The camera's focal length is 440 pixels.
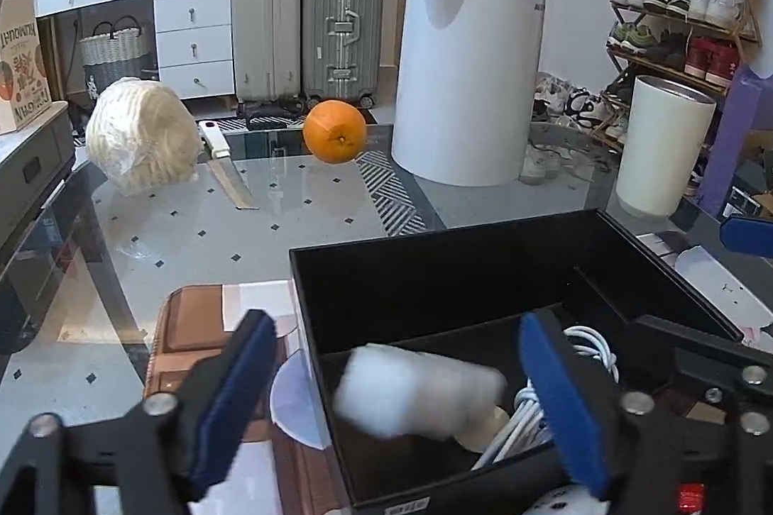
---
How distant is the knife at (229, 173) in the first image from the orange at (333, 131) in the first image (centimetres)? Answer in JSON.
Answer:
{"value_cm": 11.2}
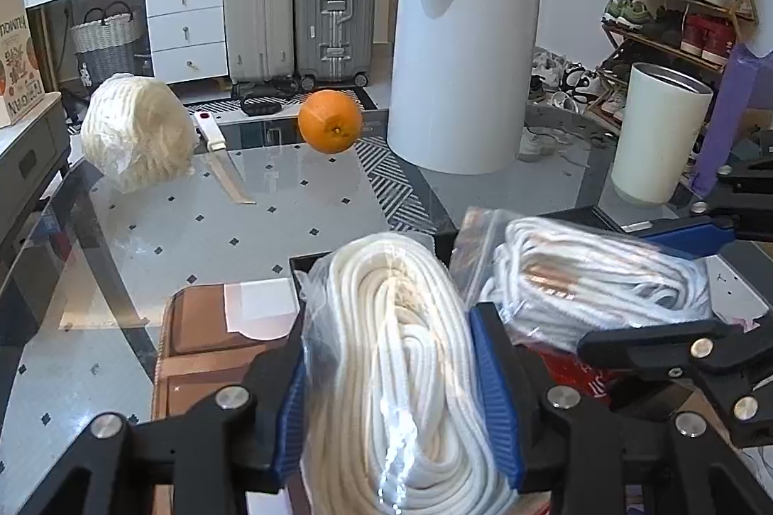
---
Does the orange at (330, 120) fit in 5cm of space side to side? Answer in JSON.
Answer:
{"value": false}
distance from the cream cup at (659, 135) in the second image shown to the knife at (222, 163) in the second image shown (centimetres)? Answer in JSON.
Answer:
{"value_cm": 41.6}
